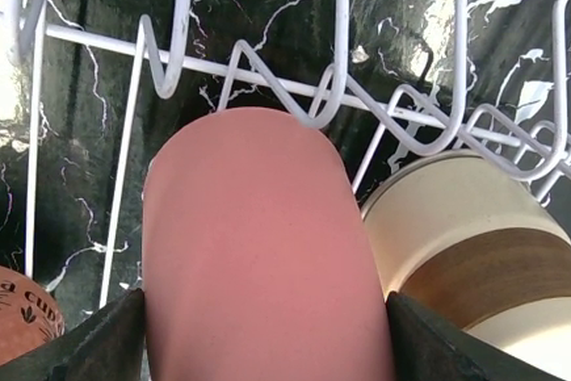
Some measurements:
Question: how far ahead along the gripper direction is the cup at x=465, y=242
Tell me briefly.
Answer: Looks like 2.2 cm.

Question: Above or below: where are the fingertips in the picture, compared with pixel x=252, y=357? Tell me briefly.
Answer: In the picture, the fingertips are above pixel x=252, y=357.

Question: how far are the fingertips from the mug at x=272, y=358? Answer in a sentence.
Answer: The fingertips are 4.0 cm from the mug at x=272, y=358.

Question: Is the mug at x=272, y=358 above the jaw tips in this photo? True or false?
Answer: False.

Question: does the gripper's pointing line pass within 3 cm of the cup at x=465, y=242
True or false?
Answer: False

